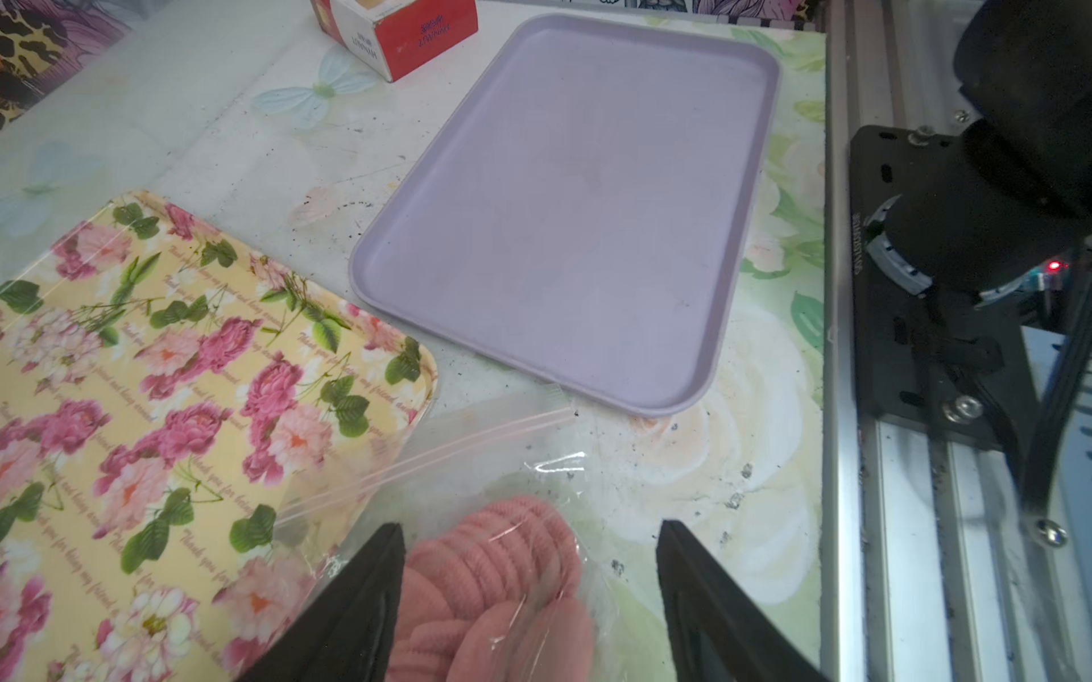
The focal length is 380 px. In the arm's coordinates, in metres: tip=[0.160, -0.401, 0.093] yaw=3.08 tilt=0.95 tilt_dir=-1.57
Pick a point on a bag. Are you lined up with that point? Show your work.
Bag: pixel (473, 436)
Going straight down, the gripper lands at: (548, 544)
Gap right in the image: about -0.039 m
Gap up in the image: about 0.047 m
Image right, in the arm's axes = (cos(yaw), sin(yaw)) = (cos(3.08), sin(3.08)) = (-0.998, 0.062)
Image up, in the arm's axes = (-sin(yaw), cos(yaw)) = (-0.062, -0.998)
Move = gap right * image right + gap up * image up = -0.039 * (-0.998, 0.062) + 0.047 * (-0.062, -0.998) = (0.036, -0.049) m
New position = tip + move = (0.160, -0.401) + (0.036, -0.049) = (0.196, -0.450) m
Length of the move = sqrt(0.036^2 + (-0.049)^2) = 0.061 m
Lined up (within 0.02 m)? 0.061 >= 0.02, so no
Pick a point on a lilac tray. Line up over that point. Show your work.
Lilac tray: pixel (561, 206)
Going straight down, the gripper lands at: (548, 544)
Gap right in the image: about 0.011 m
Gap up in the image: about 0.190 m
Image right, in the arm's axes = (cos(yaw), sin(yaw)) = (cos(3.08), sin(3.08)) = (-0.998, 0.062)
Image up, in the arm's axes = (-sin(yaw), cos(yaw)) = (-0.062, -0.998)
Move = gap right * image right + gap up * image up = 0.011 * (-0.998, 0.062) + 0.190 * (-0.062, -0.998) = (-0.023, -0.189) m
New position = tip + move = (0.160, -0.401) + (-0.023, -0.189) = (0.137, -0.590) m
Length of the move = sqrt((-0.023)^2 + (-0.189)^2) = 0.190 m
Lined up to begin with (within 0.02 m)? 0.190 >= 0.02, so no
